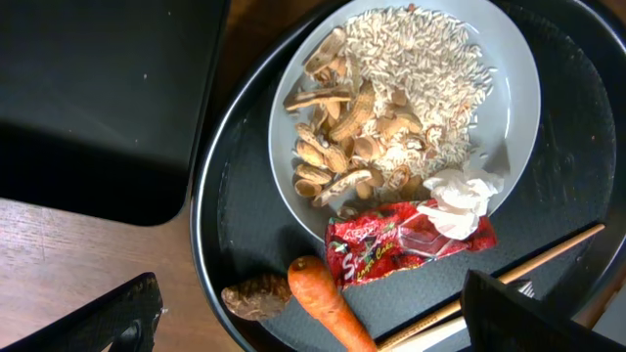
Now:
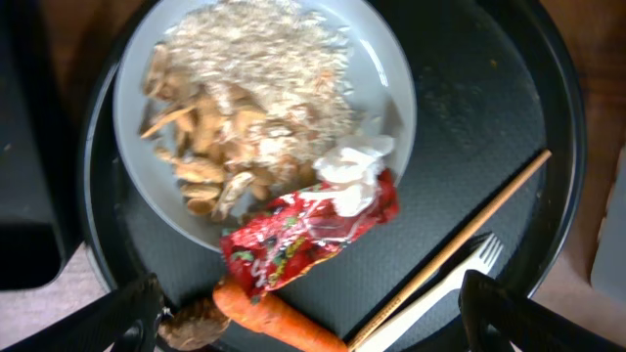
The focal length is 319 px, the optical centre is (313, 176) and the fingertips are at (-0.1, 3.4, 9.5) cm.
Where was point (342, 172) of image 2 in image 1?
[464, 198]
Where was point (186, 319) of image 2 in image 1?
[256, 290]
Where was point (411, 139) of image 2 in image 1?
[514, 184]
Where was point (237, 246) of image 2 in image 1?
[336, 236]
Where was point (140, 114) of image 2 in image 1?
[291, 86]
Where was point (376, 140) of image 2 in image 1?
[494, 178]
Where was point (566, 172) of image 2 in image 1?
[612, 248]
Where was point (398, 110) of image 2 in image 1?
[508, 156]
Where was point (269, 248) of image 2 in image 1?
[367, 247]
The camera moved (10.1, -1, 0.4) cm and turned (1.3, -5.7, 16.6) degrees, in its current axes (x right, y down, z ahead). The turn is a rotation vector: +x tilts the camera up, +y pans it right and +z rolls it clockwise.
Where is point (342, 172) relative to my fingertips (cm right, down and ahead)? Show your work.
Same point in image 1: (464, 198)
Lens distortion: small
With the camera's turn undone = (464, 198) rotated by (-1.3, 5.7, -16.6) degrees = (506, 155)
Disparity in x = 506 − 342 = 164 px
Pixels from centre = 506 − 313 = 193 px
Depth = (focal length × move right − pixels from centre × move ahead) / disparity = (319 × 10.1 − 193 × 0.4) / 164 = (3221.9 − 77.2) / 164 = 3144.7 / 164 = 19.2 cm
Right of the camera = (x − centre x) × depth / focal length = (342 − 313) × 19.2 / 319 = 1.7 cm
Down from the camera = (y − centre y) × depth / focal length = (172 − 176) × 19.2 / 319 = -0.2 cm
Offset = (right, down, depth) − fingertips = (1.7, -0.2, 19.2) − (-0.1, 3.4, 9.5) = (1.8, -3.6, 9.7) cm
If I closed now, would that point be between the fingertips? no
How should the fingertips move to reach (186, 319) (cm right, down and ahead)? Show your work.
Same point in image 1: (256, 290)
Lens distortion: small
With the camera's turn undone = (256, 290) rotated by (-1.3, 5.7, -16.6) degrees = (323, 304)
Disparity in x = 323 − 186 = 137 px
Pixels from centre = 323 − 313 = 10 px
Depth = (focal length × move right − pixels from centre × move ahead) / disparity = (319 × 10.1 − 10 × 0.4) / 137 = (3221.9 − 4) / 137 = 3217.9 / 137 = 23.5 cm
Right of the camera ≈ -9.5 cm
Down from the camera ≈ 10.6 cm
Offset = (right, down, depth) − fingertips = (-9.5, 10.6, 23.5) − (-0.1, 3.4, 9.5) = (-9.4, 7.2, 14.0) cm
If I closed now, would that point be between the fingertips? no
